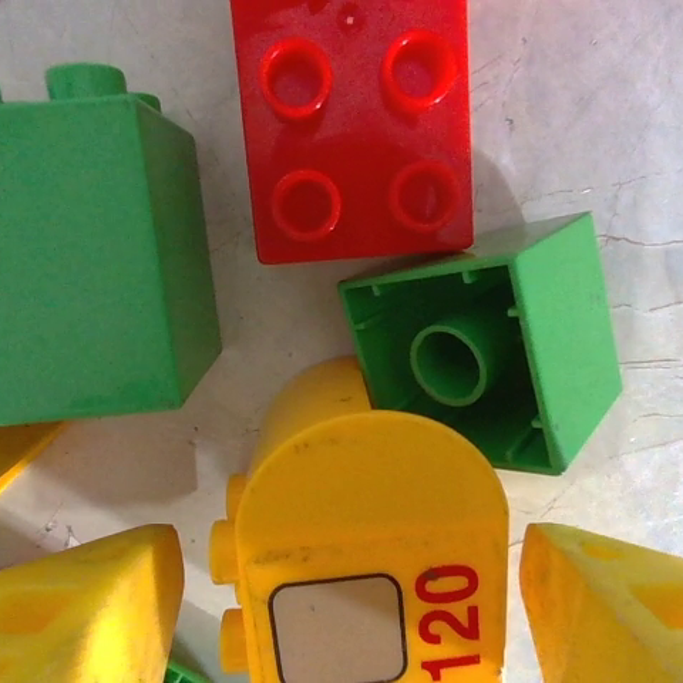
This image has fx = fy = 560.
<question>Would it be a mistake to describe the yellow-orange lego at pixel (359, 544) as being to the left of the green brick at pixel (488, 340) in this photo?
A: no
B: yes</question>
<answer>A</answer>
<question>Would pulling the green brick at pixel (488, 340) to the left bring it closer to the centre of the photo?
A: no
B: yes</question>
<answer>B</answer>
<question>If the photo is rotated 90 degrees clockwise, which ends up farther right: the green brick at pixel (488, 340) or the yellow-orange lego at pixel (359, 544)?
A: the yellow-orange lego
B: the green brick</question>
<answer>B</answer>
